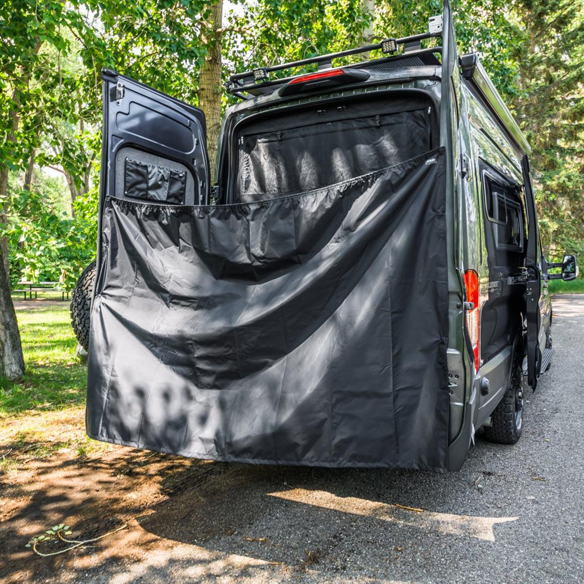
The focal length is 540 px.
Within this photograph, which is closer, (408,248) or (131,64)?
(408,248)

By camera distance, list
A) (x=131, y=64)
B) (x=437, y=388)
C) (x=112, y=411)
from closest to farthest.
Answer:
1. (x=437, y=388)
2. (x=112, y=411)
3. (x=131, y=64)

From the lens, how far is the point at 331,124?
13.3 feet

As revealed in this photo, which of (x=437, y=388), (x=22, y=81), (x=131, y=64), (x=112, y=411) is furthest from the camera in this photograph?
(x=131, y=64)

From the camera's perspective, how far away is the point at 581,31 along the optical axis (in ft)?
69.9

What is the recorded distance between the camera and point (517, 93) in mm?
11500

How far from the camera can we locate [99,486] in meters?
3.92

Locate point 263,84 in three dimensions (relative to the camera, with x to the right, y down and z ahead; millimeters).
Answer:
(-224, -1636, 4250)

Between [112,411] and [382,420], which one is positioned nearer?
[382,420]

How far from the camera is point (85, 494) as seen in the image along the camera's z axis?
3.79 metres

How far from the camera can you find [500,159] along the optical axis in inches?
182

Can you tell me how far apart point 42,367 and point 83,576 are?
5694 mm

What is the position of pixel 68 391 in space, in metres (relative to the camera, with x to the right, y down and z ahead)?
(-2.75, 1.22, 6.64)

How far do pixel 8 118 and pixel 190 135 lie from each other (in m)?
4.31

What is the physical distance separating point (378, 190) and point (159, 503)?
8.15 feet

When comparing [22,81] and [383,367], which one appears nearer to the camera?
[383,367]

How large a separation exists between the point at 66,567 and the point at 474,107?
12.5 ft

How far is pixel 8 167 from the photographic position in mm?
6320

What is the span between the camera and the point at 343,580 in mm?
2697

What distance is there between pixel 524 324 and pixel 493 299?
1343mm

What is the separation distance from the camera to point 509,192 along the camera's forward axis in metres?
4.98

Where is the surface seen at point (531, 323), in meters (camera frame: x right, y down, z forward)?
(2.06, 0.27, 4.64)

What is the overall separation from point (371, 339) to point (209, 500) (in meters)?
1.70
